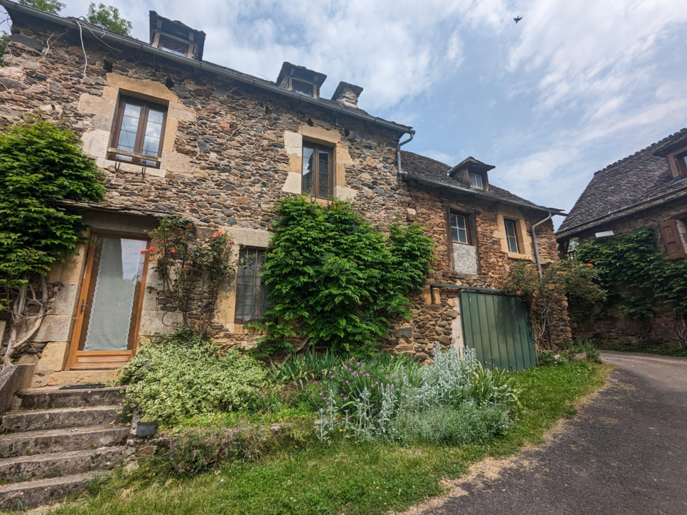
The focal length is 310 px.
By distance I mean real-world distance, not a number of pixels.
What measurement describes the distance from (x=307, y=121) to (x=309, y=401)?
5458 mm

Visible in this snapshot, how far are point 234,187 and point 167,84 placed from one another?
2.21 meters

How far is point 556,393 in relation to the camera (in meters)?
5.27

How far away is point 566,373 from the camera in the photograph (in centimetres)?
674

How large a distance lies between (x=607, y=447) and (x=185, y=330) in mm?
5654

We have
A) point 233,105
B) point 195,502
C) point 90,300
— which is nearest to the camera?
point 195,502

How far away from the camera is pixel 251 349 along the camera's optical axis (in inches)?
201

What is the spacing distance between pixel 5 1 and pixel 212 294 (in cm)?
521

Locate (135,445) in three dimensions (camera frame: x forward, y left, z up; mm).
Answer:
(3108, 2084, -1880)

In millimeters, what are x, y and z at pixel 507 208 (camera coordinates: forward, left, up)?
(8963, -4722, 1407)

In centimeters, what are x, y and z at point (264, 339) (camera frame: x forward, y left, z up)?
(518, 131, -136)

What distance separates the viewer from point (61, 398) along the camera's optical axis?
368cm

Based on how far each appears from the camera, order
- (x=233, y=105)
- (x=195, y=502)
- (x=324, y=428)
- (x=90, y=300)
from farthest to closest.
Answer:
1. (x=233, y=105)
2. (x=90, y=300)
3. (x=324, y=428)
4. (x=195, y=502)

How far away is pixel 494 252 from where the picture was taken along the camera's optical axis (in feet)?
27.5

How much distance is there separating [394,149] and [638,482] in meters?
6.82

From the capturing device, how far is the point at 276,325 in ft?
17.2

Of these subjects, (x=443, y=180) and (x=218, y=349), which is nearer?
(x=218, y=349)

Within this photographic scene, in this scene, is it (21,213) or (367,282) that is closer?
(21,213)

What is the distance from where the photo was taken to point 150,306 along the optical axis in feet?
15.6

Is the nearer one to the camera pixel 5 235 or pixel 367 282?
pixel 5 235

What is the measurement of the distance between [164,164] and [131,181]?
581 millimetres

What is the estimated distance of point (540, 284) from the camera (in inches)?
320

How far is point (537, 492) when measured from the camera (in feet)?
9.02
